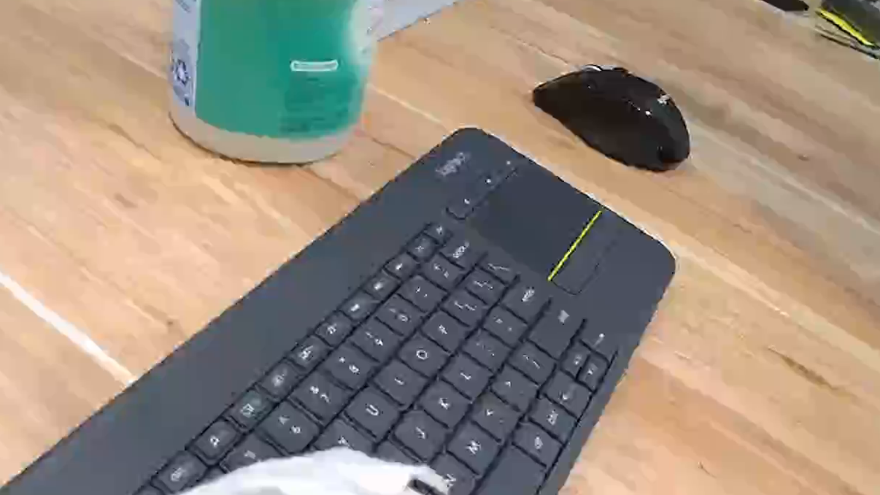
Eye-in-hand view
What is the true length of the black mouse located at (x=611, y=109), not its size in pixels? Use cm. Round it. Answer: Best guess, 10 cm.
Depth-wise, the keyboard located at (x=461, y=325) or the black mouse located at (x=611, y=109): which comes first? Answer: The nearer one is the keyboard.
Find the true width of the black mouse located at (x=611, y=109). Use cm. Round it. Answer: It measures about 5 cm.
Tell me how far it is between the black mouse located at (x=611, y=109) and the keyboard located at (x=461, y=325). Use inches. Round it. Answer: Straight line: 9 in.
